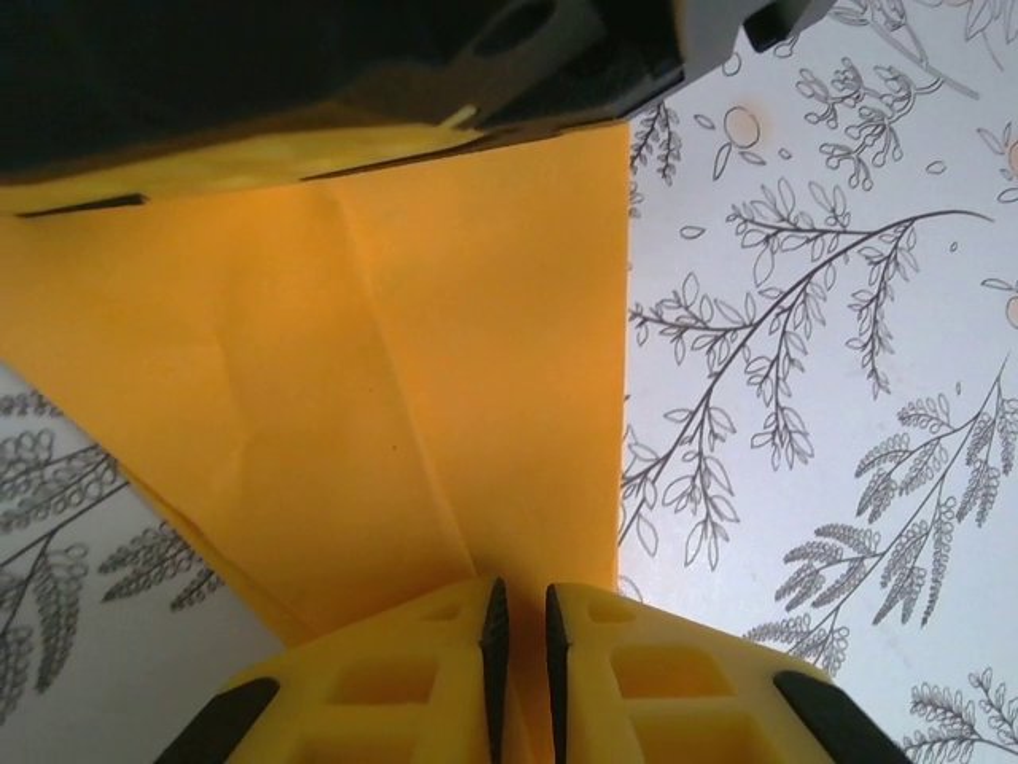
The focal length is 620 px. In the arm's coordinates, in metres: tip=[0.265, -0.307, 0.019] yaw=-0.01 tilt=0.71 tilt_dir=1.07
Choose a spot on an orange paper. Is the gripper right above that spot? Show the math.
Orange paper: pixel (355, 378)
Where the gripper would land: (516, 605)
Offset right in the image ≈ -0.025 m
Offset up in the image ≈ 0.035 m
Image right, in the arm's axes = (cos(yaw), sin(yaw)) = (cos(-0.01), sin(-0.01)) = (1.000, -0.010)
Image up, in the arm's axes = (-sin(yaw), cos(yaw)) = (0.010, 1.000)
Move = offset right × image right + offset up × image up = -0.025 × (1.000, -0.010) + 0.035 × (0.010, 1.000) = (-0.025, 0.035) m
Target = tip + move = (0.265, -0.307) + (-0.025, 0.035) = (0.240, -0.272) m
Length of the move = √((-0.025)² + 0.035²) = 0.043 m
Lined up (within 0.02 m)? 0.043 ≥ 0.02, so no
